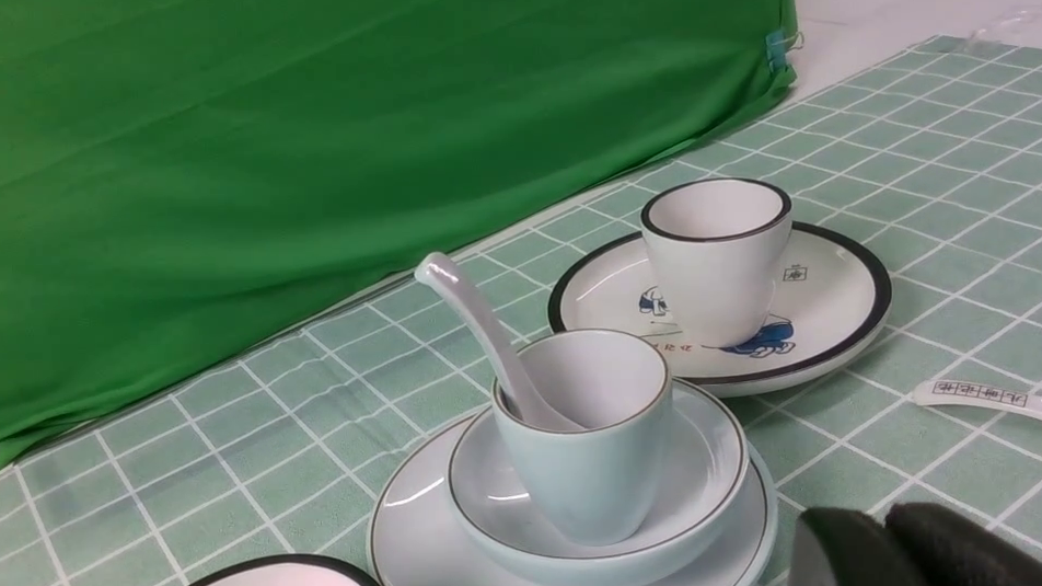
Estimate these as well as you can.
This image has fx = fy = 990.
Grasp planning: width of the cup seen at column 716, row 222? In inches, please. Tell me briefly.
The cup seen at column 716, row 222 is roughly 2.5 in across.
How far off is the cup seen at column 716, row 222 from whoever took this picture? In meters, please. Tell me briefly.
The z-distance from the camera to the cup seen at column 716, row 222 is 0.545 m.
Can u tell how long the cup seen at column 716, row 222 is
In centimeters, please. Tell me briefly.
A ruler laid along the cup seen at column 716, row 222 would read about 9.4 cm.
